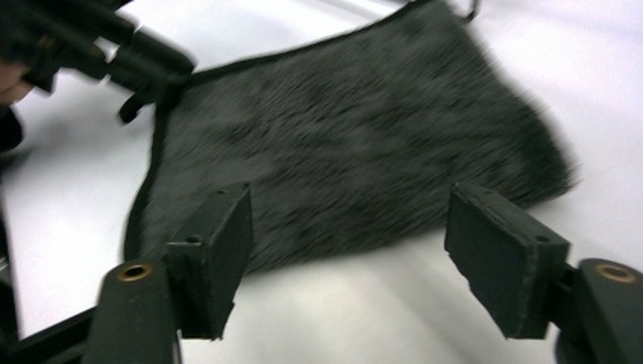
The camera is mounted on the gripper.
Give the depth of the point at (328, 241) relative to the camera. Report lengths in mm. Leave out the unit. 153
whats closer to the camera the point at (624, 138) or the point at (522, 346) point at (522, 346)
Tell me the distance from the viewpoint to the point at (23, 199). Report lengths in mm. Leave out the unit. 229
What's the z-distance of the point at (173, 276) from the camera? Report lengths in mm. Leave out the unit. 69
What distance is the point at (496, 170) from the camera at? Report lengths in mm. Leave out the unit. 142
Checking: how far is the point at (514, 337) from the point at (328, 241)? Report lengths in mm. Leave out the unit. 91
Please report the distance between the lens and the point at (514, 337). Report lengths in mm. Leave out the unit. 71
